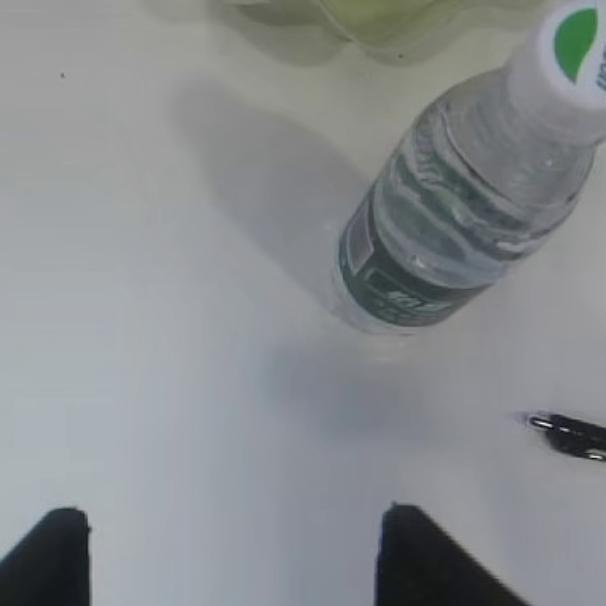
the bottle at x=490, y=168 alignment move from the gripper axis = 7.4 centimeters to the right, 4.3 centimeters up
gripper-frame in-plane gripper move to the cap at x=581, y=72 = 8.3 centimeters to the right, 6.9 centimeters up
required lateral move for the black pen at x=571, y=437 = right
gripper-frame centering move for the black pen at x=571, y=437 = 15.0 centimeters to the right, 8.4 centimeters down
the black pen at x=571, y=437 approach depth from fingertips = 21.0 centimeters
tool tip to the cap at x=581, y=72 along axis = 9.9 centimeters
